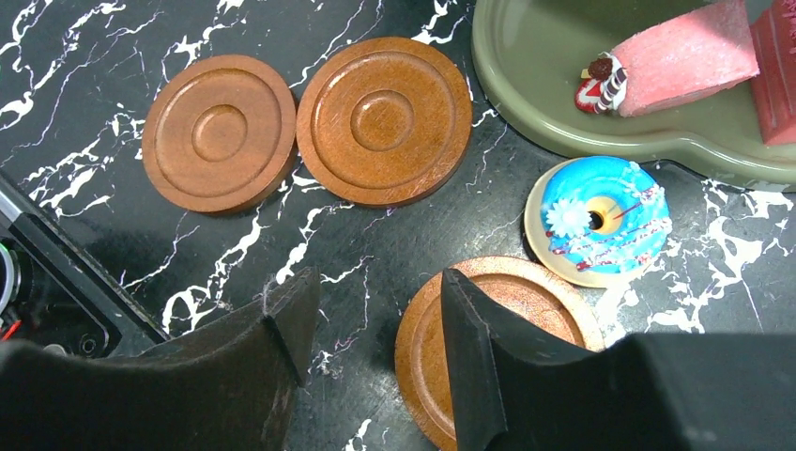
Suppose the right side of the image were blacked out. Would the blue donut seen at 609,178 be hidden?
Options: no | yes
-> yes
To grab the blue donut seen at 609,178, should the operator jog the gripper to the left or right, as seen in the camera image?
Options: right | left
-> right
